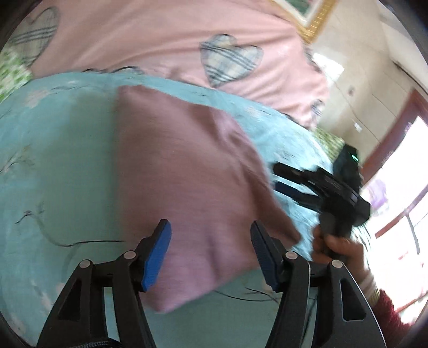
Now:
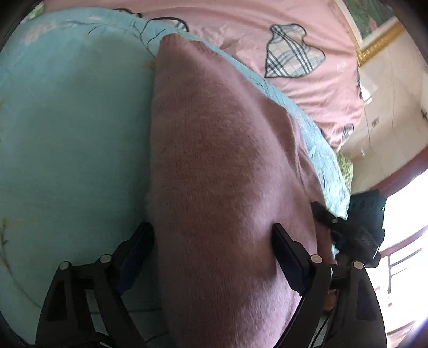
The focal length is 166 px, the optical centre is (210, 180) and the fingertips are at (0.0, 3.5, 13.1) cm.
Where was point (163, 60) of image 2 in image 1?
[120, 105]
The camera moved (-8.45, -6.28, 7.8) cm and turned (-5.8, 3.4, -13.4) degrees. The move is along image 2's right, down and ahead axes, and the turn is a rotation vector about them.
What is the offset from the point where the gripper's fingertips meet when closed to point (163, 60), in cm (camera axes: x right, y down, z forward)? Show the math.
Same point in image 1: (120, 105)
Lens distortion: too large to triangulate
Depth by eye ≈ 12.7 cm
Right of the camera ≈ -4.7 cm
Down from the camera ≈ -11.8 cm
From the fingertips = (right, down, depth) − fingertips = (-4.7, -11.8, 12.7) − (0.0, 3.5, 13.1) = (-4.7, -15.3, -0.4) cm
Between the fingers? no
